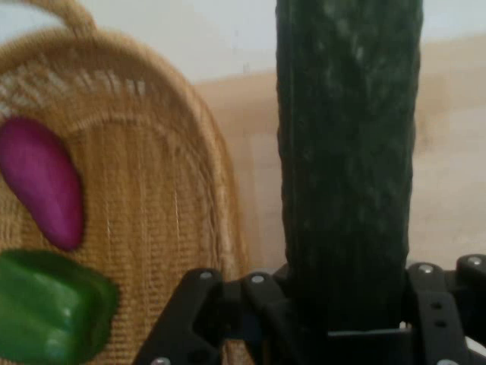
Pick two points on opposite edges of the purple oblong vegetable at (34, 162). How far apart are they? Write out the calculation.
Actual span ≈ 10.0 cm
Endpoints: (6, 121), (83, 236)
Apparent span = √((83 - 6)² + (236 - 121)²) = 138 px
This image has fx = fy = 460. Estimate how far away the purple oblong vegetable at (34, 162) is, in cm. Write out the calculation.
Distance = focal length · actual span / apparent span = 460 · 10.0 / 138 = 33.3 cm
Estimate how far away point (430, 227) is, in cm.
26.8
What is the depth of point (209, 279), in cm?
14.0
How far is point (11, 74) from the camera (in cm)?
32.7
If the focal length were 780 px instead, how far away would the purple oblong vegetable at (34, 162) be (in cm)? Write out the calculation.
Distance = focal length · actual span / apparent span = 780 · 10.0 / 138 = 56.5 cm
